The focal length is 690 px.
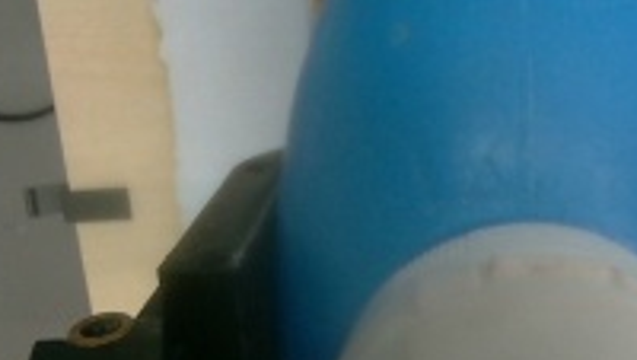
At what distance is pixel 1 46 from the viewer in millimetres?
1191

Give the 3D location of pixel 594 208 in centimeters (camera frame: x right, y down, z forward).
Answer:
(2.8, 0.3, 6.7)

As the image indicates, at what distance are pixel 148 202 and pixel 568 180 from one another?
42.2cm

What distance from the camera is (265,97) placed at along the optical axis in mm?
423

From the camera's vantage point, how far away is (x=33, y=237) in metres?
1.251

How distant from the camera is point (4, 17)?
46.48 inches

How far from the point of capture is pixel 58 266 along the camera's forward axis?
4.114 feet

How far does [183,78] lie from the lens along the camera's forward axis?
0.433 metres

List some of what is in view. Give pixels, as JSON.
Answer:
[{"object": "bottle", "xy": [514, 113]}]

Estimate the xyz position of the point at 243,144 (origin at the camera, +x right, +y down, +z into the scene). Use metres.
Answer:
(-0.044, -0.021, 0.432)

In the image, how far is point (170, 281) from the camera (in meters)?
0.076

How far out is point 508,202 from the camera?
0.068m
